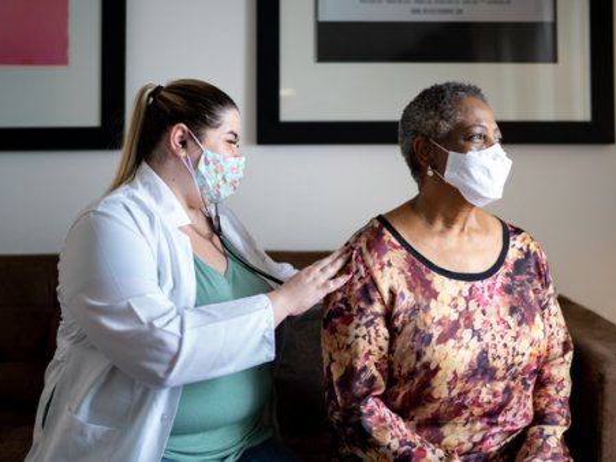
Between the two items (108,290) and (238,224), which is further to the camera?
(238,224)

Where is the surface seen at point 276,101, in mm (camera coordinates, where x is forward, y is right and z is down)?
(2247, -100, -414)

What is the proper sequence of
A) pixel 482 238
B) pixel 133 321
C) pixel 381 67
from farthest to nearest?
1. pixel 381 67
2. pixel 482 238
3. pixel 133 321

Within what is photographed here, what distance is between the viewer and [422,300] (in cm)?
136

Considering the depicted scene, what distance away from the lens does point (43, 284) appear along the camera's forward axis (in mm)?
2076

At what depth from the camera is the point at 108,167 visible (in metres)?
2.32

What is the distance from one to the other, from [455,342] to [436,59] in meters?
1.20

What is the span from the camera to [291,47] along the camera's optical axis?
226 centimetres

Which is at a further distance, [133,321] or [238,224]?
[238,224]

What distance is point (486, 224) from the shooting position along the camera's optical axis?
4.97 ft

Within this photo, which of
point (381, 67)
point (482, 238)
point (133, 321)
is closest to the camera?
point (133, 321)

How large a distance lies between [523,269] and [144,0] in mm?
1532

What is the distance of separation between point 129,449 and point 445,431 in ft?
1.97

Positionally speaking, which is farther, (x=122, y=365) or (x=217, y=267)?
(x=217, y=267)

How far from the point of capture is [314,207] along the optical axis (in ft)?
7.57

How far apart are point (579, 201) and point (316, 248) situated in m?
0.90

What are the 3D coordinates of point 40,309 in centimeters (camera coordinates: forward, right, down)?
(206, -77, 23)

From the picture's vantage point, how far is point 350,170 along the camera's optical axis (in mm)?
2293

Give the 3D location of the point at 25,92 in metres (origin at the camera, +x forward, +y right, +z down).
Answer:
(2.30, -0.91, -0.45)

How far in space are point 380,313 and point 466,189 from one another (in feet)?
1.00

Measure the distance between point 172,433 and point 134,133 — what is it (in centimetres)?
62

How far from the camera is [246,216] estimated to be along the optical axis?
2.31 metres

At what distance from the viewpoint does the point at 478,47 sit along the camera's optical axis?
7.37 ft
